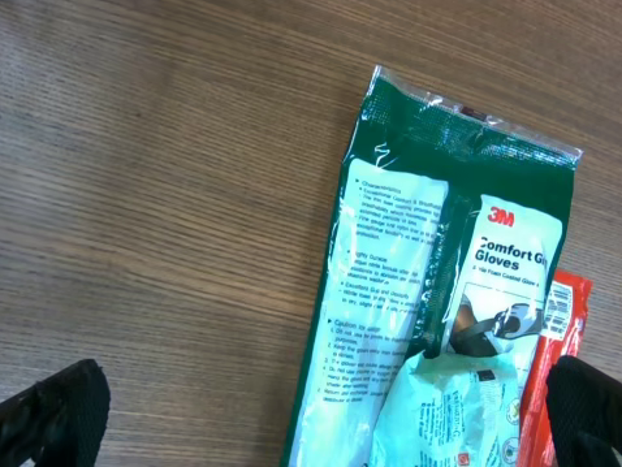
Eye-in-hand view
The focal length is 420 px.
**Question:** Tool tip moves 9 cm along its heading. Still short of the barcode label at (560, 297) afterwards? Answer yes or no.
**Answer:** Yes.

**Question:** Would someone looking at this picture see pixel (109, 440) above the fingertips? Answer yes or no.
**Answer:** No.

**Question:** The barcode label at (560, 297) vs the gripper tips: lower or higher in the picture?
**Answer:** Higher.

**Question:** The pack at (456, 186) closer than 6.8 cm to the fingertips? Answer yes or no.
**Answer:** No.

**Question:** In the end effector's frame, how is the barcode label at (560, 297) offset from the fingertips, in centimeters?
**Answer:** Right 13.0 cm, down 6.5 cm, forward 12.8 cm.

